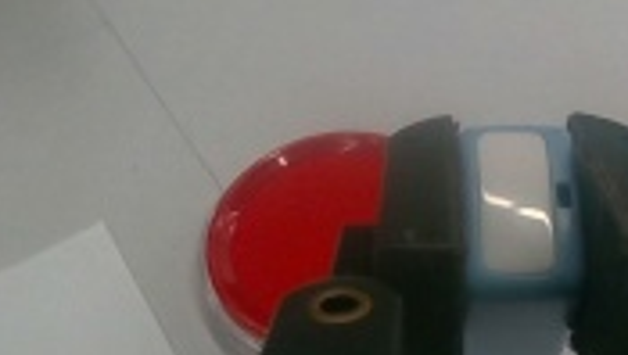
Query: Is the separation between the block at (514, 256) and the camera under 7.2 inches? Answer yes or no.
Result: Yes.
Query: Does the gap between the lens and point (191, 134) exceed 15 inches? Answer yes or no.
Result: No.
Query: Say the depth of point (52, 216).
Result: 10.6 inches.
